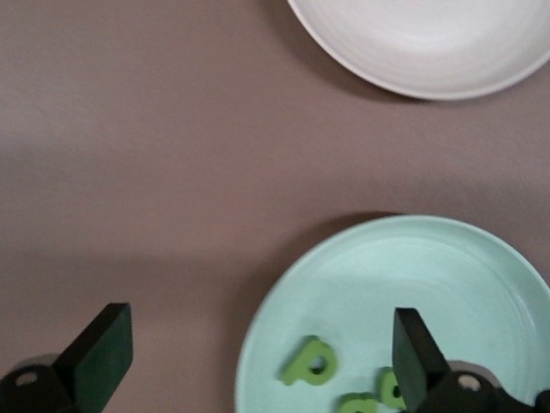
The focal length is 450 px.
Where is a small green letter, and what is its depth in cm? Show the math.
Pixel: (314, 365)
Edges: (294, 355), (327, 380)
Apparent size = √((327 - 294)² + (380 - 355)²) = 41 px
Actual size ≈ 2.5 cm
Depth = focal length × actual size / apparent size = 450 × 2.5 / 41 = 27.4 cm
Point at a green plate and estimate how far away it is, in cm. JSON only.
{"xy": [490, 311], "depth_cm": 27.2}
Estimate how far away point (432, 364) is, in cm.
11.6
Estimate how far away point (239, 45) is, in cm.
26.5
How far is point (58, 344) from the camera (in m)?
0.256
